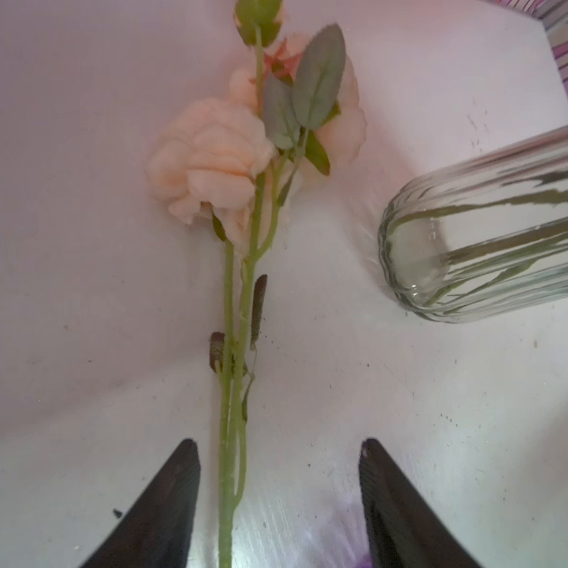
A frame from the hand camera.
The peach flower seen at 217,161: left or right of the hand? Left
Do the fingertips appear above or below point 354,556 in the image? Above
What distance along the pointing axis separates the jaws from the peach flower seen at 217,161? 8.5 cm
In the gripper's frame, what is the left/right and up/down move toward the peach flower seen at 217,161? Left 2.6 cm, up 6.8 cm
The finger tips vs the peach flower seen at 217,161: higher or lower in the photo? Lower
